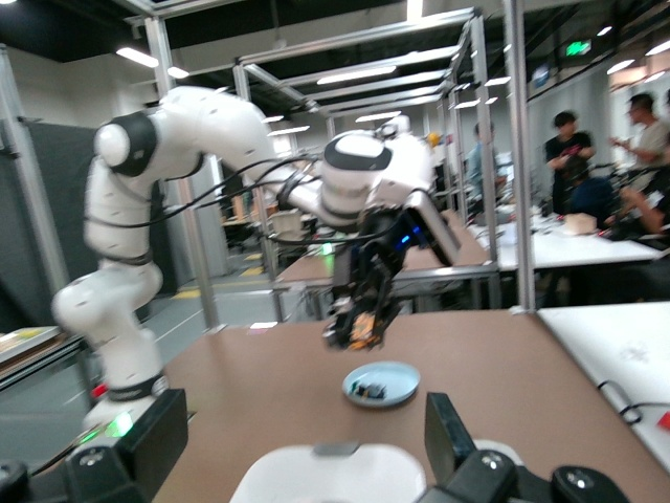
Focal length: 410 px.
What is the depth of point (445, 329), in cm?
131.0
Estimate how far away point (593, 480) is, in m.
0.094
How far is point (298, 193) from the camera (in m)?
0.689
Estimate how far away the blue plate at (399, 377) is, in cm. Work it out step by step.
True size ≈ 18.4 cm
Opposite edges: (342, 384), (418, 384)
Size in the image = 418 - 342 = 76 px
Depth = focal length × true size / size in the image = 410 × 18.4 / 76 = 99.3 cm
